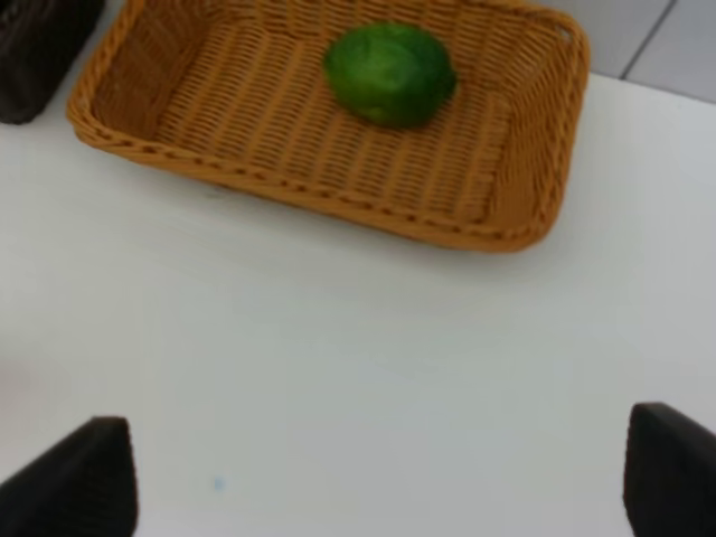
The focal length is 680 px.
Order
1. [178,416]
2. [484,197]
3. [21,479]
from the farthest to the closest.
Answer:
[484,197], [178,416], [21,479]

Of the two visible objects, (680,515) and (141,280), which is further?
(141,280)

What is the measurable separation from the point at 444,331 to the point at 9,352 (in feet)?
0.866

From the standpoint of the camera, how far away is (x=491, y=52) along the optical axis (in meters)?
0.520

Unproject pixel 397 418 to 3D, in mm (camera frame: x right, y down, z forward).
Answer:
(22, 90, 414)

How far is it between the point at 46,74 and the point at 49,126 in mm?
35

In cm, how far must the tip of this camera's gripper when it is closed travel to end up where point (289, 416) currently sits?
29.5

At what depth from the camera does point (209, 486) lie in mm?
383

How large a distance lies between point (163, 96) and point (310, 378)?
0.231 meters

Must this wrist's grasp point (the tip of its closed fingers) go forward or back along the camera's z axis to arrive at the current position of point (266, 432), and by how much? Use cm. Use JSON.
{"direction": "forward", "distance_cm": 28.0}

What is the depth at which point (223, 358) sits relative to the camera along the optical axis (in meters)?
0.418

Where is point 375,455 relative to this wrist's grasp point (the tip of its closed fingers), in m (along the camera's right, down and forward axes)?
(0.006, 0.079, 0.282)

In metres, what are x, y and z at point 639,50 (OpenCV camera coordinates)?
(0.216, -0.171, 0.534)

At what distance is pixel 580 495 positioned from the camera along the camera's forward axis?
407 millimetres

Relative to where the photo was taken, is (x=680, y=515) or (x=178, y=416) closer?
(x=680, y=515)

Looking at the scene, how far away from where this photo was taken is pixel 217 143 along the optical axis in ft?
1.593

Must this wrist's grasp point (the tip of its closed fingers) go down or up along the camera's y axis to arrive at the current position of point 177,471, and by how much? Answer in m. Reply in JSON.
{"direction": "down", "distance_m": 0.082}

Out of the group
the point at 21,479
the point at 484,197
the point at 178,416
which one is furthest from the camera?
the point at 484,197

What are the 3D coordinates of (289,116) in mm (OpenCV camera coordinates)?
(-53, -115, 508)

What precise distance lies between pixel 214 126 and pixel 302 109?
67mm

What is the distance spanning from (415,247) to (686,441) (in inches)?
14.58

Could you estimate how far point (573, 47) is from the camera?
477mm

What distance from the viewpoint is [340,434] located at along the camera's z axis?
15.95 inches

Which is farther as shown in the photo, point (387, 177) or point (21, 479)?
point (387, 177)

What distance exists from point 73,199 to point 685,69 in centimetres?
46.2

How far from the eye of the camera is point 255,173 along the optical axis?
1.314 feet

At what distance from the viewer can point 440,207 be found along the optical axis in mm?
478
